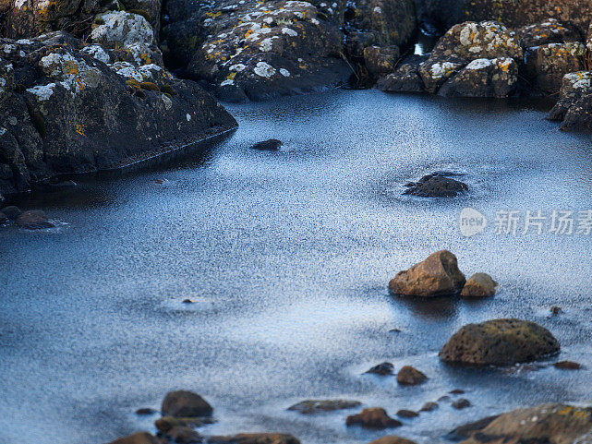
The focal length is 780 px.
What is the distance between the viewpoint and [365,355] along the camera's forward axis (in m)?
4.96

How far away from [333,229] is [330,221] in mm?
249

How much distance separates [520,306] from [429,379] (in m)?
1.39

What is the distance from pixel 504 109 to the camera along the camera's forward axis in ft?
40.8

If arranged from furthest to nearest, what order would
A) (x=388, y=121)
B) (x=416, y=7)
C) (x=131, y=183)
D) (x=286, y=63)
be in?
(x=416, y=7)
(x=286, y=63)
(x=388, y=121)
(x=131, y=183)

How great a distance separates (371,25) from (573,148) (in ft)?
23.8

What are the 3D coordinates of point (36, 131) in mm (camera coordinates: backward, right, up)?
(-9229, -3078, 1073)

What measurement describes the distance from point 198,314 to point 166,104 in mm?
5670

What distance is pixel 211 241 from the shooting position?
282 inches

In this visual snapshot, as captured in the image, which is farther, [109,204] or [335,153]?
[335,153]

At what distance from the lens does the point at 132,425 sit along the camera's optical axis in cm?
416

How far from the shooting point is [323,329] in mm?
5364

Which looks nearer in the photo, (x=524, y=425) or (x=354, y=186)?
(x=524, y=425)

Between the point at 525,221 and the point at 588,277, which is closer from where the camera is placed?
the point at 588,277

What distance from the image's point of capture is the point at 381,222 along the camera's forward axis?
25.0 ft

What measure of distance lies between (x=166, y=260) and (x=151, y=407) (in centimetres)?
245

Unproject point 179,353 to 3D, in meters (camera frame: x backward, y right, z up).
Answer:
(-5.04, -0.75, -0.85)

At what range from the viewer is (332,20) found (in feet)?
51.8

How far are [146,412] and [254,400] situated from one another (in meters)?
0.61

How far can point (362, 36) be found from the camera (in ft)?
51.4

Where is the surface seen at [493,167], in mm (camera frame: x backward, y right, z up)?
(-9348, 2372, 654)

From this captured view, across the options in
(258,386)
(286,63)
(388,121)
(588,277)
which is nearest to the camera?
(258,386)

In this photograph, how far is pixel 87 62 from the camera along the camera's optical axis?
9878mm
